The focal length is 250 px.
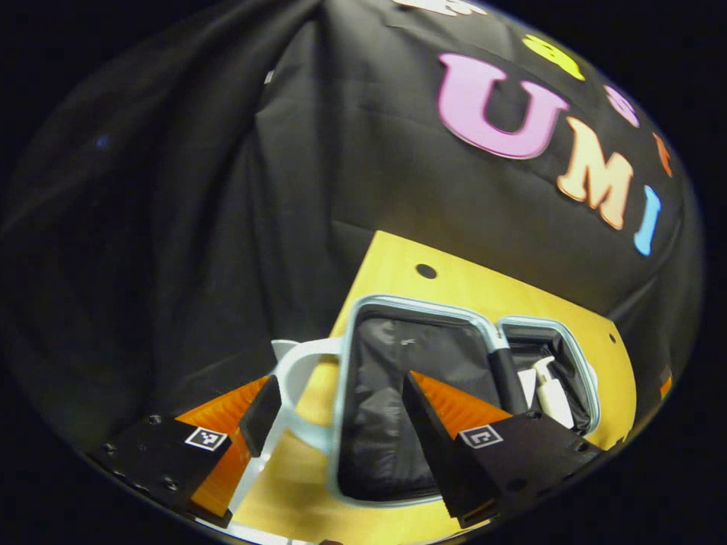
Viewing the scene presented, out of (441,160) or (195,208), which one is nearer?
(195,208)

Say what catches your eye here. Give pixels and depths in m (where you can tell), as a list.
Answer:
- wooden table (449, 284): 0.553 m
- pump bottle (551, 393)
- suitcase (388, 409): 0.217 m

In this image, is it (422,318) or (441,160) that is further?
(441,160)

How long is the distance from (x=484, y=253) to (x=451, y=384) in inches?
20.21

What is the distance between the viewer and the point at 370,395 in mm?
230

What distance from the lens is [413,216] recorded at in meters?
0.64

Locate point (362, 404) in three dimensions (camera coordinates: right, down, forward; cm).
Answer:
(0.2, 15.6, 21.8)

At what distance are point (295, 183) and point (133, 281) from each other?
48.5 centimetres

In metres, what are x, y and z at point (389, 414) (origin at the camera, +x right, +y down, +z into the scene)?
(0.031, 0.167, 0.212)

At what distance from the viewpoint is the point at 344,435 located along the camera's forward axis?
174 mm

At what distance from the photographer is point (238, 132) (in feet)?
1.38

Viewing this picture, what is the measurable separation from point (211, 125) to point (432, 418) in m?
0.60

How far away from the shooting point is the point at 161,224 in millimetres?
357

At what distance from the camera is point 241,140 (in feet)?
1.48

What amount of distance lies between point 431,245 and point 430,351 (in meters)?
0.45

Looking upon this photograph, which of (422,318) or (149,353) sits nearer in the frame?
(422,318)

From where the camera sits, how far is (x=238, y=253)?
62.2 cm

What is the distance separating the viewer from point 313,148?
20.79 inches
